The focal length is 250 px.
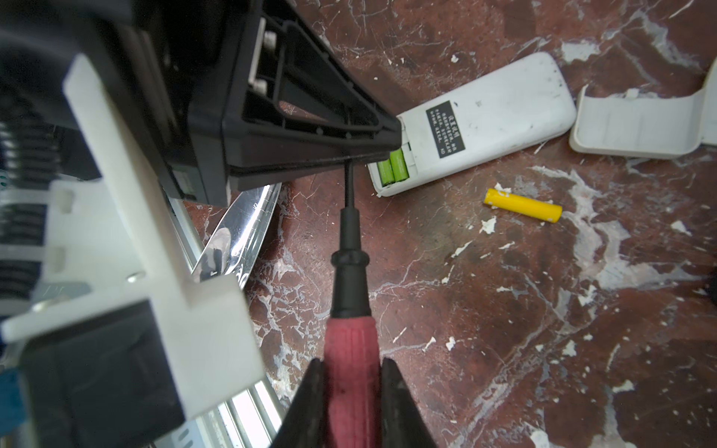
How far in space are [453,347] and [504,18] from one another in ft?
0.76

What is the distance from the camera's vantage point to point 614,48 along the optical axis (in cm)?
16.4

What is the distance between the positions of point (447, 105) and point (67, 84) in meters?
0.19

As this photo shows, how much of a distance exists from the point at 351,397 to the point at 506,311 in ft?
0.45

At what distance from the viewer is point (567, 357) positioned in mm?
154

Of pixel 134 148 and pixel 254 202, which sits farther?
pixel 254 202

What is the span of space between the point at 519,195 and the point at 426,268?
0.259ft

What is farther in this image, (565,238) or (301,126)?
(565,238)

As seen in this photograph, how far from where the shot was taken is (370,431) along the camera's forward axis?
0.08 m

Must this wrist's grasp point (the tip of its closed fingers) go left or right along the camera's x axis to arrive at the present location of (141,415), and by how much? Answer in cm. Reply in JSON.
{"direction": "left", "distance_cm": 4.7}

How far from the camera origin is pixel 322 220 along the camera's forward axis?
229 millimetres

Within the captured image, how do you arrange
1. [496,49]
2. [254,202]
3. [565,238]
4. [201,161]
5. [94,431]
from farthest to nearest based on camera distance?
[254,202] → [496,49] → [565,238] → [201,161] → [94,431]

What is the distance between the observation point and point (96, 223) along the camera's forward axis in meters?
0.07

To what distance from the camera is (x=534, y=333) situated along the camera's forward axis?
0.16 metres

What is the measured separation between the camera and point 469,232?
183 millimetres

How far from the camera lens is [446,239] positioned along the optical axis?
0.19 meters

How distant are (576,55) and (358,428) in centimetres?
24.4

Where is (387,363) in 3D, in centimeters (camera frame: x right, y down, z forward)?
(1.3, 4.5, 8.8)

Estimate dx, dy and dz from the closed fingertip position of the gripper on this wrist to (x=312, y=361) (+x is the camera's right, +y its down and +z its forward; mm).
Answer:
(-12, -4, -2)

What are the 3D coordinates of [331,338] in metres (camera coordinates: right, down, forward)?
(-0.006, 0.037, 0.089)

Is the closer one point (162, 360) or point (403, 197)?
point (162, 360)

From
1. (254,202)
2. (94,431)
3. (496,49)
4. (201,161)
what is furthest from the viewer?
(254,202)

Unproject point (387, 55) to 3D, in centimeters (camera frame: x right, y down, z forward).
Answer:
(3.4, -14.2, 22.5)

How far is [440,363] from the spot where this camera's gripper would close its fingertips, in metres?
0.11

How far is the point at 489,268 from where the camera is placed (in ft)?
0.57

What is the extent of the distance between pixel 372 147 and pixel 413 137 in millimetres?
87

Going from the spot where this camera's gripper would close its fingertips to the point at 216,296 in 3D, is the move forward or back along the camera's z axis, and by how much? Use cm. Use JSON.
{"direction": "back", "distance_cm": 2.6}
